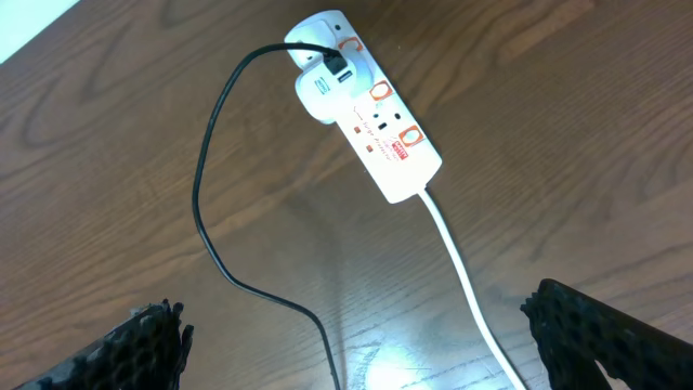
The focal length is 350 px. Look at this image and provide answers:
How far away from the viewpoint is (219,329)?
15.47 inches

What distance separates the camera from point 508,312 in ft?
1.118

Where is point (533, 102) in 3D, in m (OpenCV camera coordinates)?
(0.184, -0.088, 0.338)

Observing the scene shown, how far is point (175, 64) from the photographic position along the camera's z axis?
1.320ft

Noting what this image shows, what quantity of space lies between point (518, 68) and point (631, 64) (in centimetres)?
9.9

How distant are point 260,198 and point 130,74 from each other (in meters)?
0.220

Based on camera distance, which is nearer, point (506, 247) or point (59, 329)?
point (506, 247)

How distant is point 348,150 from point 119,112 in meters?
0.280

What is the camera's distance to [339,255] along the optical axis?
1.213 ft

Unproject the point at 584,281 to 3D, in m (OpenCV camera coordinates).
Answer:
(0.228, 0.083, 0.329)

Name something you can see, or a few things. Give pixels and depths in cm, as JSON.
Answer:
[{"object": "white lead", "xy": [463, 275], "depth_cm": 34.1}, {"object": "charger", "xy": [196, 196], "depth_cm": 38.3}, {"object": "socket", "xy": [384, 125], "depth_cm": 33.7}]

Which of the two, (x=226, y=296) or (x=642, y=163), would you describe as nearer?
(x=642, y=163)

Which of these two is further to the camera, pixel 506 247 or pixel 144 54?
pixel 144 54

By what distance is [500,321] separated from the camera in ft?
1.122

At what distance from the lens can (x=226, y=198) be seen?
15.41 inches

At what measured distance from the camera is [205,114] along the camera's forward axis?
1.301 ft

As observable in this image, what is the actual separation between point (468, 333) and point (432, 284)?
5.9 cm

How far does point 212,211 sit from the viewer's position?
0.394 meters
